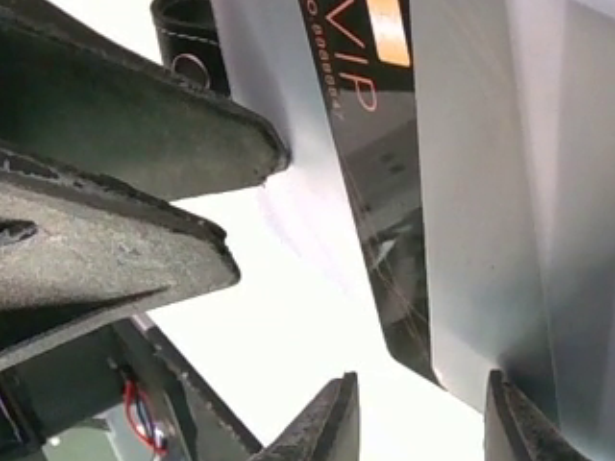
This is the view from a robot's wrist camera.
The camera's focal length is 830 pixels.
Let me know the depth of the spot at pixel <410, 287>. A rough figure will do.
Around 0.15 m
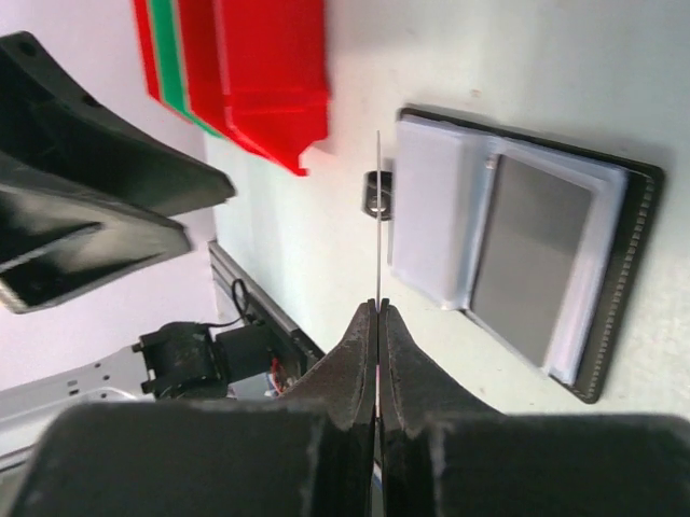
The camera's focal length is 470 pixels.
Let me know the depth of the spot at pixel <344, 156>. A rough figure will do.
Around 0.35 m
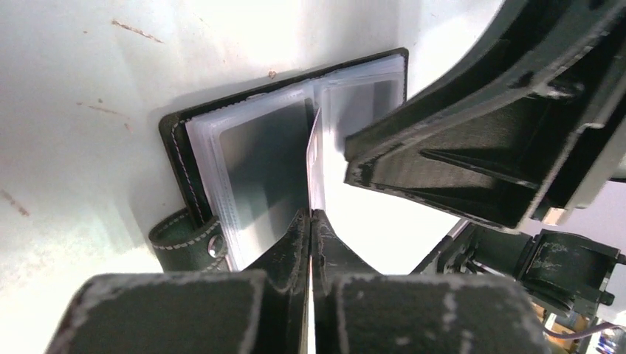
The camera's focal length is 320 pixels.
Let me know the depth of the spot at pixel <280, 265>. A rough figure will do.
Around 0.08 m
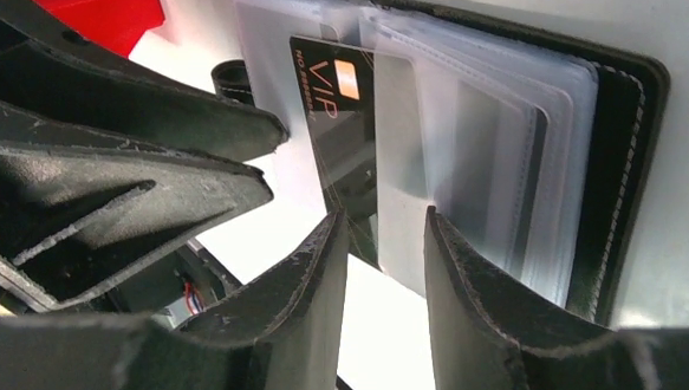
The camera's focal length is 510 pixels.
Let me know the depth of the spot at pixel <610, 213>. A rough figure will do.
Around 0.10 m
